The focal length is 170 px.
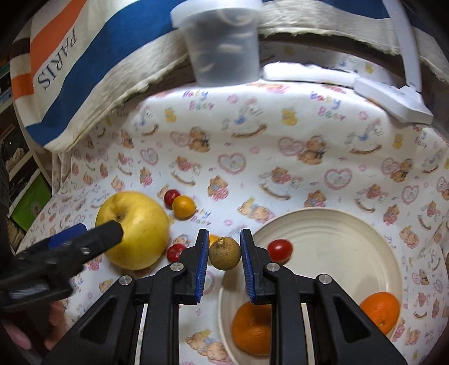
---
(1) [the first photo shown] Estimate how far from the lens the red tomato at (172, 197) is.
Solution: About 22.9 centimeters.
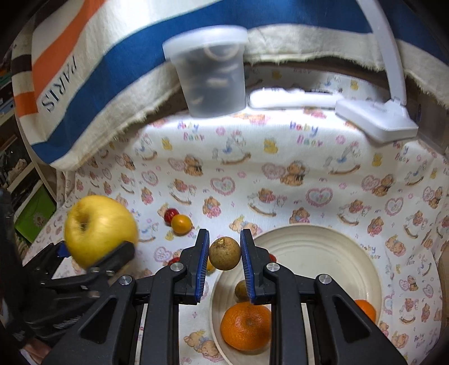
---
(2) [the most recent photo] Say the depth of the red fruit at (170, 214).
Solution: About 25.6 centimeters.
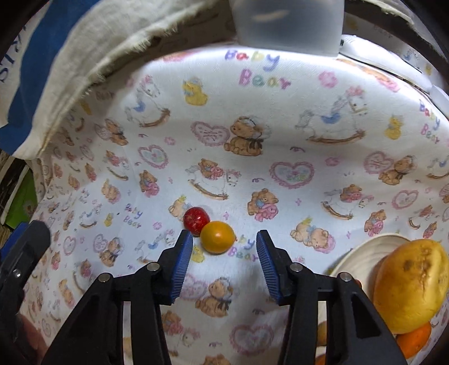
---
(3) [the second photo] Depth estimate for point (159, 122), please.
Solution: About 21.8 centimeters.
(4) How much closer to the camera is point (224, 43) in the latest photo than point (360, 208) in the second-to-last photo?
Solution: 9.6 centimeters.
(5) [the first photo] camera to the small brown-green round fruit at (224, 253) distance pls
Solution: About 11.3 centimeters.
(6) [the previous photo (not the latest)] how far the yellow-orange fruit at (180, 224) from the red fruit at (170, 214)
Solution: About 2.9 centimeters.
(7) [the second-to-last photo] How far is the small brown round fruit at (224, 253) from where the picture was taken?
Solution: About 11.5 centimeters.
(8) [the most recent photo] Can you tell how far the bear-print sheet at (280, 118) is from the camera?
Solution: About 9.4 centimeters.
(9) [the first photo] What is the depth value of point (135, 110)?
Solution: About 19.4 centimeters.
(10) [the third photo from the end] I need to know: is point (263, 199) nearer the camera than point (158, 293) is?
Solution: No.
